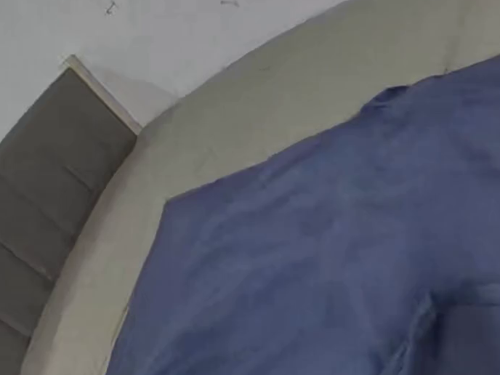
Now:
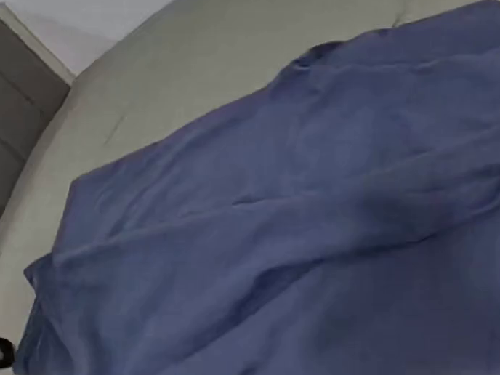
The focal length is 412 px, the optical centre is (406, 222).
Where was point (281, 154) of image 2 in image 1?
[369, 165]
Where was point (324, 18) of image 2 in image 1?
[387, 70]
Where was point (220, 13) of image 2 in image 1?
[290, 68]
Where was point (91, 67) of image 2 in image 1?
[158, 120]
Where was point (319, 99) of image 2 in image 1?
[394, 126]
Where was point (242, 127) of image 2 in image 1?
[332, 150]
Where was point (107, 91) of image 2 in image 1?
[184, 134]
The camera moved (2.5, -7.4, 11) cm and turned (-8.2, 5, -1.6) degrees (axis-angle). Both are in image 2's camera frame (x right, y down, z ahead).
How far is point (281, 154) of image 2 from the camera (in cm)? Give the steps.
Match in image 1: (369, 165)
Lens distortion: small
Without the rotation = (369, 165) rotated by (8.2, -5, 1.6) degrees = (333, 101)
Disparity in y = 101 - 154 = -53 px
Pixels from centre = 101 - 222 = -121 px
Depth = (focal length × move down - pixels from centre × move ahead) / disparity = (412 × (-7.4) - (-121) × 11) / (-53) = (-3048.8 - (-1331)) / (-53) = -1717.8 / (-53) = 32.4 cm
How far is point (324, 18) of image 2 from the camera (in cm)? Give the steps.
Match in image 1: (387, 70)
Lens distortion: too large to triangulate
Estimated depth ≈ 45.0 cm
